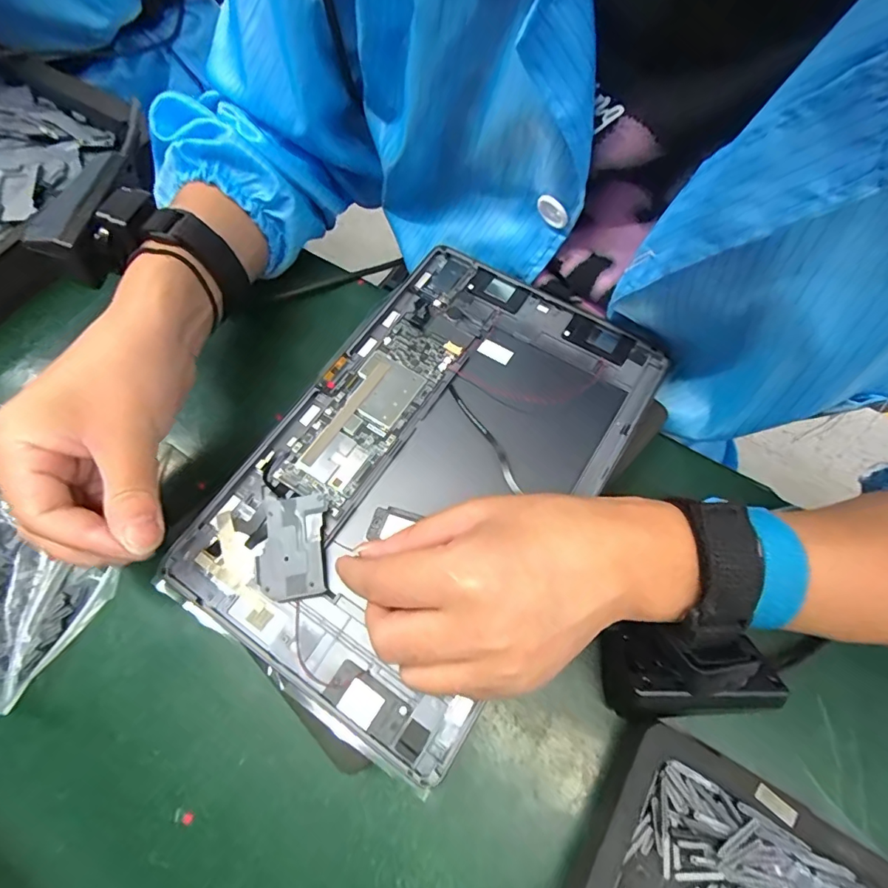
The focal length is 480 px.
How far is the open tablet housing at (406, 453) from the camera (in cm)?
26.3
